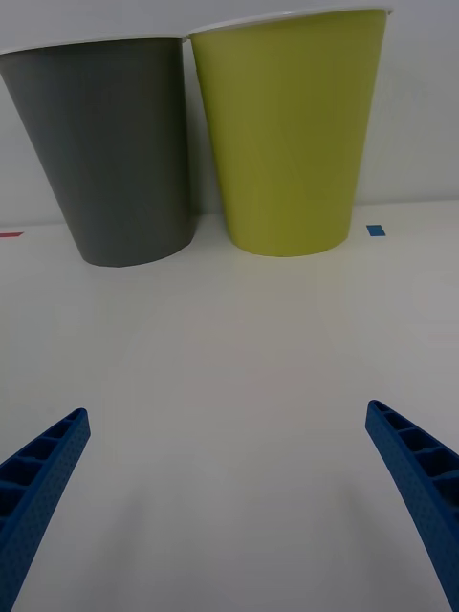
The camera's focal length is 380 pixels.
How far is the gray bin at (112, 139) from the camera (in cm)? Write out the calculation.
Real size: about 23.0 cm
Edges: (89, 42), (103, 265)
Size in the image = sqrt((103 - 89)^2 + (265 - 42)^2) = 223 px
Depth = focal length * real size / size in the image = 380 * 23.0 / 223 = 39.2 cm
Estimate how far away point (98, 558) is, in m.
0.183
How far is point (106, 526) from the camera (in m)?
0.196
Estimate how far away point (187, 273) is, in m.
0.433
